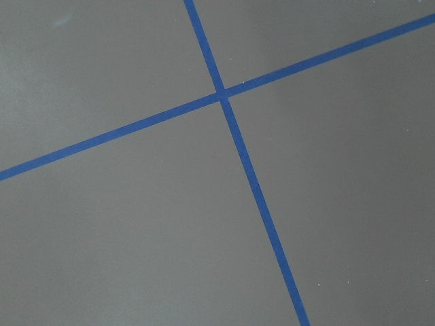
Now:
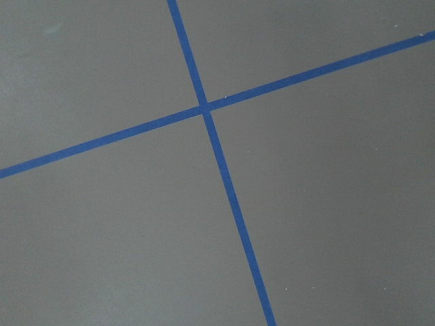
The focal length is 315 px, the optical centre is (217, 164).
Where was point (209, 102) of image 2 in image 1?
[226, 88]
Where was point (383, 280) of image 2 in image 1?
[423, 270]
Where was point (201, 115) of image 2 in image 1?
[218, 102]
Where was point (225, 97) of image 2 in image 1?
[243, 82]
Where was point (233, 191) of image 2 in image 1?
[256, 181]
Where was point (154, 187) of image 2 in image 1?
[172, 180]
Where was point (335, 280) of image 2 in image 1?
[370, 273]
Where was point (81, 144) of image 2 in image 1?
[94, 138]
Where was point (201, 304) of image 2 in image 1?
[227, 305]
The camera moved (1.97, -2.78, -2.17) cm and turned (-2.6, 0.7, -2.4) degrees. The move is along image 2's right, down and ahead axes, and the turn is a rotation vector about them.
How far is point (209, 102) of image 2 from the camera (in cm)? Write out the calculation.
Match in image 1: (226, 88)
Lens distortion: small
Without the rotation = (226, 88) rotated by (2.6, -0.7, 2.4) degrees = (226, 73)
Shift in y = 73 - 102 = -29 px
Pixels from centre = 73 - 164 = -91 px
Depth = (focal length · move down - pixels from centre · move ahead) / shift = (315 · (-2.78) - (-91) · (-2.17)) / (-29) = (-875.7 - 197.47) / (-29) = -1073.17 / (-29) = 37.0 cm
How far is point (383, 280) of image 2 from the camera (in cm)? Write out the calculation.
Match in image 1: (423, 270)
Lens distortion: small
Without the rotation = (423, 270) rotated by (2.6, -0.7, 2.4) degrees = (410, 262)
Shift in x = 410 - 383 = 27 px
Pixels from centre = 410 - 217 = 193 px
Depth = (focal length · move right - pixels from centre · move ahead) / shift = (315 · 1.97 - 193 · (-2.17)) / 27 = (620.55 - (-418.81)) / 27 = 1039.36 / 27 = 38.5 cm
